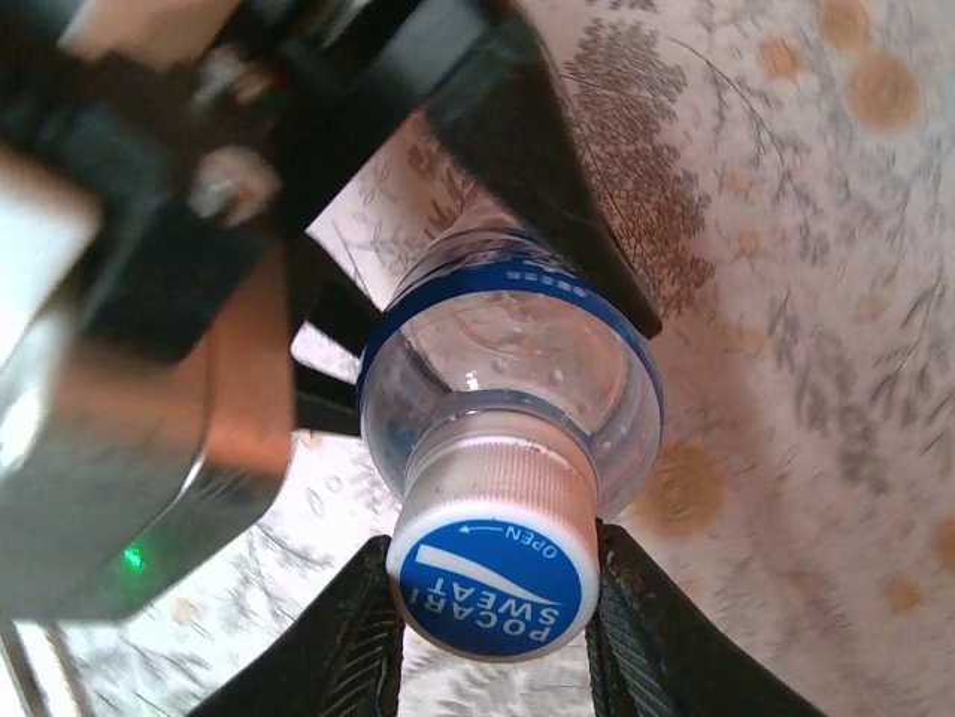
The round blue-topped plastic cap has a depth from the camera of 8.0 cm.
